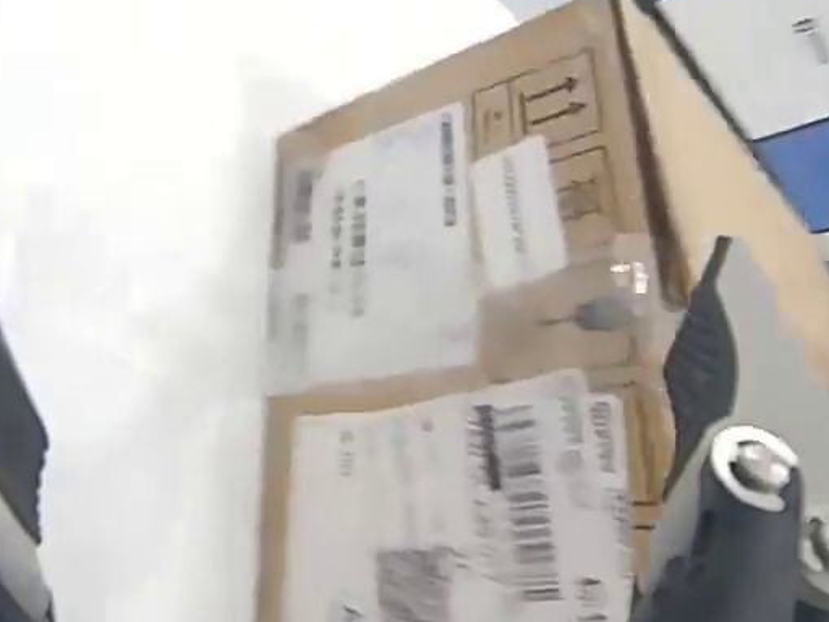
Prompt: I need the cardboard at pixel (646, 170) at the printed label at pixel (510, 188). Do I move it left or right in the picture?
Response: left

Prompt: Does the printed label measure wider than 40 millimetres?
Response: No

Prompt: The camera is staying still. Which way should the box at pixel (575, 110) move so it's centred from side to side in the photo?
Response: left

